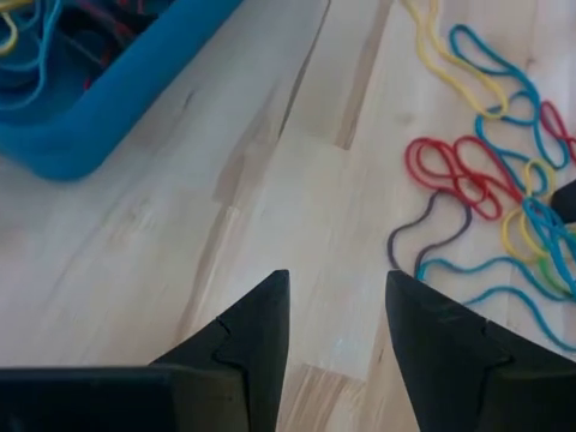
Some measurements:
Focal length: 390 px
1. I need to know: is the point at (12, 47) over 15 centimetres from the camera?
Yes
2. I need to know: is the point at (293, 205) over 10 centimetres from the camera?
Yes
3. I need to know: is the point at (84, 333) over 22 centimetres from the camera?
No
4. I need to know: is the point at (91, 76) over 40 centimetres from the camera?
No
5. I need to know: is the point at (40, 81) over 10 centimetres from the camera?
Yes
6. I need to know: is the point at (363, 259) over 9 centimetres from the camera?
Yes
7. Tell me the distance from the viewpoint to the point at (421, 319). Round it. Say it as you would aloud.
Eight centimetres
